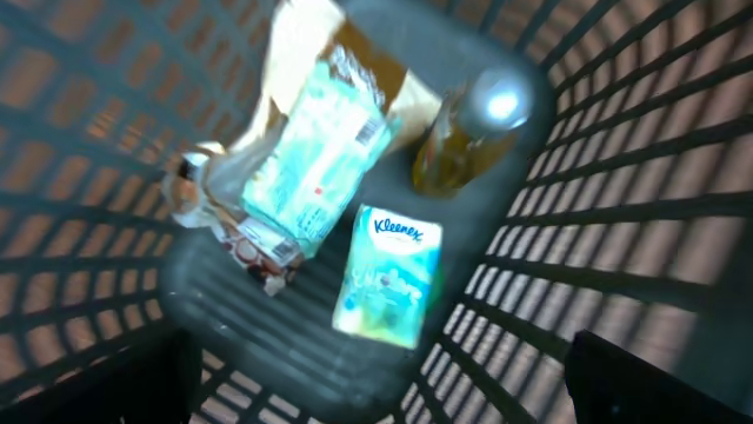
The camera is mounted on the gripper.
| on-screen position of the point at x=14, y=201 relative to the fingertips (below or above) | Above. |
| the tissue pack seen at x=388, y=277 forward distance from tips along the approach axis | 11.1 centimeters. |
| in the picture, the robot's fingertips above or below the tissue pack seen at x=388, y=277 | Below. |
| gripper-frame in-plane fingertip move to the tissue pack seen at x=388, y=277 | Right by 0.7 centimeters and down by 5.8 centimeters. |
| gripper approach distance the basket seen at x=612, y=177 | 12.8 centimeters. |
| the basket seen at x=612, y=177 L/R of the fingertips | Right. |
